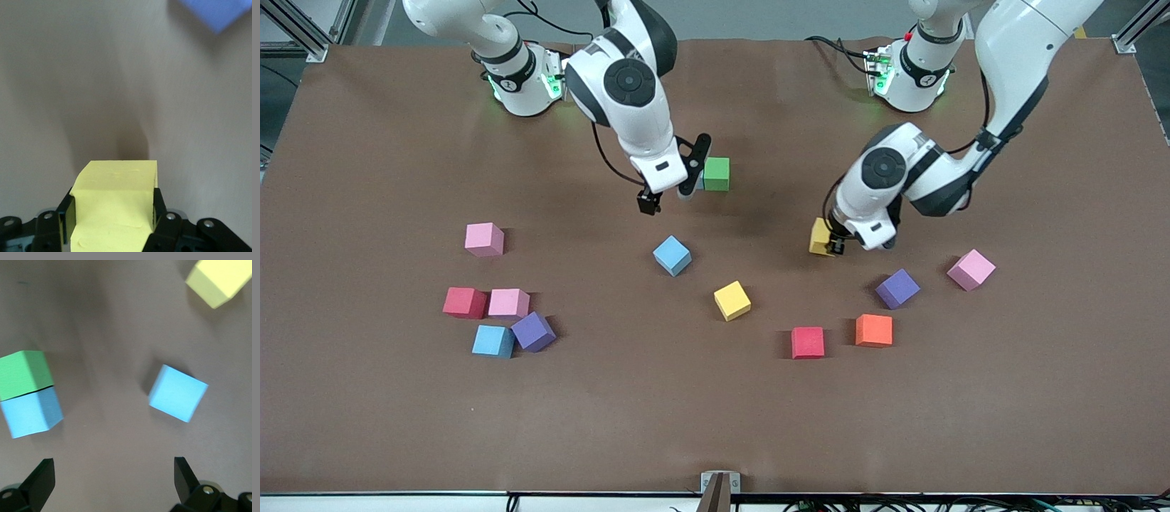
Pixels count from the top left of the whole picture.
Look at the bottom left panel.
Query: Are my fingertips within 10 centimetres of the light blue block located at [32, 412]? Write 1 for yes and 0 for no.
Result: 0
